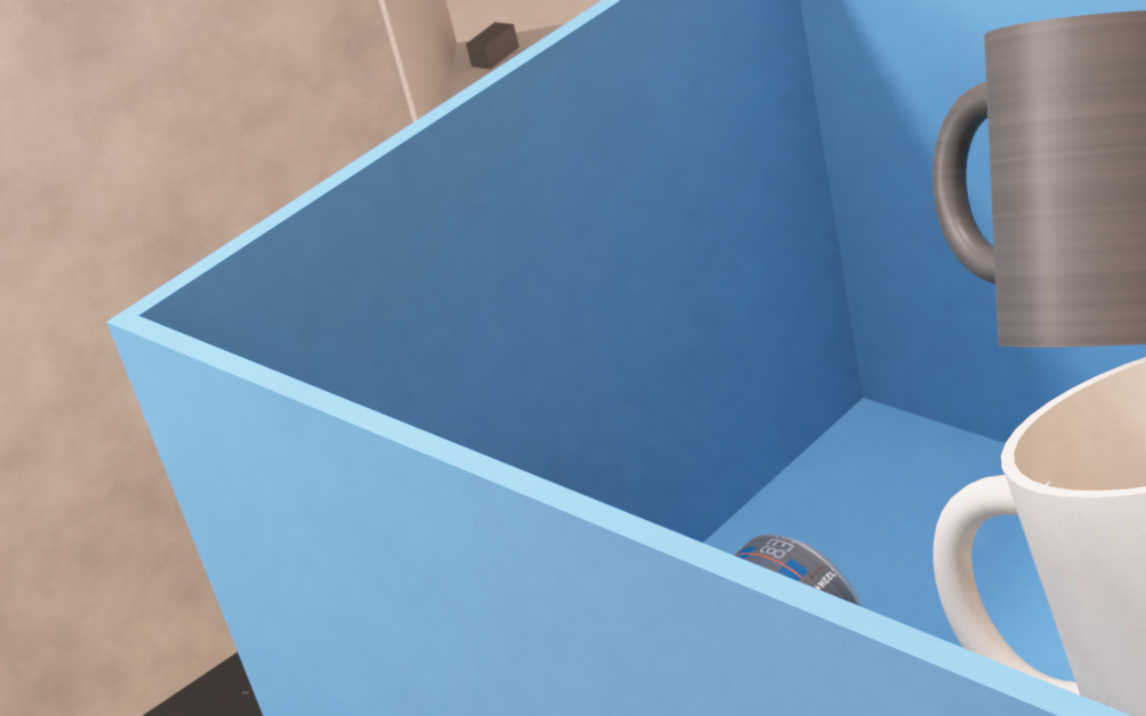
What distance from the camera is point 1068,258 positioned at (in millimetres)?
514

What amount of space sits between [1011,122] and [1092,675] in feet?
0.476

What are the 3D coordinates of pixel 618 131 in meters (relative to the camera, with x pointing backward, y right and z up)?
(-0.672, 0.015, 0.075)

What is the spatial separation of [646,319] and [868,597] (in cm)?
12.7

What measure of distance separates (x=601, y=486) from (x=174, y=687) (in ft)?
1.837

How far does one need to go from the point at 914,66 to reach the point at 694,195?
0.088 meters

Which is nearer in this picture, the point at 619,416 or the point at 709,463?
the point at 619,416

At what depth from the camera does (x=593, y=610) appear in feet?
1.482

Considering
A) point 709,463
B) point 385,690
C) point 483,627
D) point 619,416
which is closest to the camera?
point 483,627

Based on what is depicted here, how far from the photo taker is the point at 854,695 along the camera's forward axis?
399mm

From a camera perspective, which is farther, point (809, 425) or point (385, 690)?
point (809, 425)

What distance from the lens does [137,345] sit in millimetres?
543

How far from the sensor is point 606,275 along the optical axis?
68.6cm

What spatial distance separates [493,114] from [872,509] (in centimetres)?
23.2

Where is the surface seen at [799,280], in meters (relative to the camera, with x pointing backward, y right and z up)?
(-0.768, 0.086, 0.029)

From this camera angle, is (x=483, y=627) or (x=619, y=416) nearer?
(x=483, y=627)

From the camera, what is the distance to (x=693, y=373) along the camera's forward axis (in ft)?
2.409

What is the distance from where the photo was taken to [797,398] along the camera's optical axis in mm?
786

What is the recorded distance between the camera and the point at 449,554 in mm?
485

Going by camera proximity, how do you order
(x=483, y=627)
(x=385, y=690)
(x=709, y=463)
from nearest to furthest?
(x=483, y=627), (x=385, y=690), (x=709, y=463)

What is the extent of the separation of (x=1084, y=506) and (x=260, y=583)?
0.788 ft

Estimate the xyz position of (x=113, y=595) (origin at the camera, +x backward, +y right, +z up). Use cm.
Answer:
(-114.5, -26.0, -13.4)

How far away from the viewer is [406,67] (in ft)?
6.775
